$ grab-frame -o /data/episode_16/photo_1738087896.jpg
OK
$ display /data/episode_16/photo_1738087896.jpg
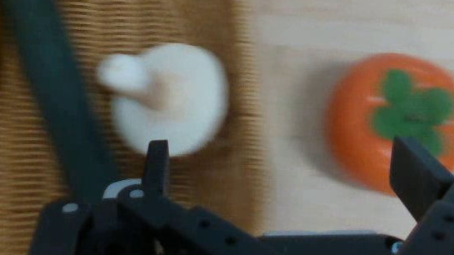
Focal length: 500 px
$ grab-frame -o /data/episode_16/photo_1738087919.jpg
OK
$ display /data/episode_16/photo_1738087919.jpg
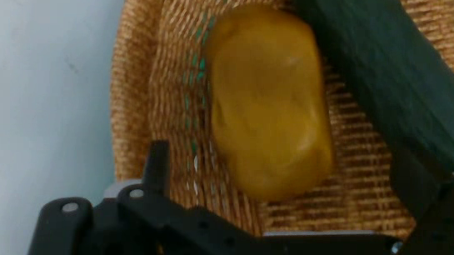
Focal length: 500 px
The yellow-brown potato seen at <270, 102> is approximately 48 mm in width.
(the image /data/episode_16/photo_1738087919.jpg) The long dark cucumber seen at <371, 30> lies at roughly 209 mm from the camera.
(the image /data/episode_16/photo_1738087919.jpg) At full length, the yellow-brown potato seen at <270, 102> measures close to 90 mm.
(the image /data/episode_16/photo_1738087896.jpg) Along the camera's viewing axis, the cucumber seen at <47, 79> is 318 mm out.
